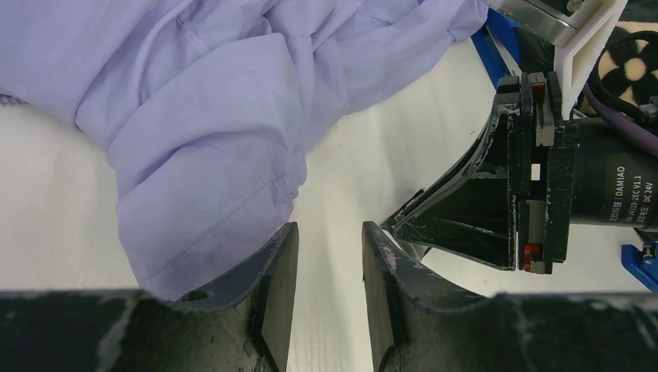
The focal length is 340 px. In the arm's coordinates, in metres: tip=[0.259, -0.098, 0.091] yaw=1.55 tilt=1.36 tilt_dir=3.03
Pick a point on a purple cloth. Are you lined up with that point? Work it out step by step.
Purple cloth: pixel (206, 85)
Where the gripper would land if it went straight down: (280, 269)
Offset right in the picture ~ -0.062 m
Offset up in the picture ~ 0.069 m
Picture right, in the arm's axes = (cos(yaw), sin(yaw)) = (cos(1.55), sin(1.55)) = (0.021, 1.000)
Picture up, in the arm's axes = (-sin(yaw), cos(yaw)) = (-1.000, 0.021)
Move = offset right * picture right + offset up * picture up = -0.062 * (0.021, 1.000) + 0.069 * (-1.000, 0.021) = (-0.070, -0.061) m
New position = tip + move = (0.259, -0.098) + (-0.070, -0.061) = (0.189, -0.159) m
Length of the move = sqrt((-0.070)**2 + (-0.061)**2) = 0.093 m
Lined up (within 0.02 m)? 0.093 >= 0.02, so no
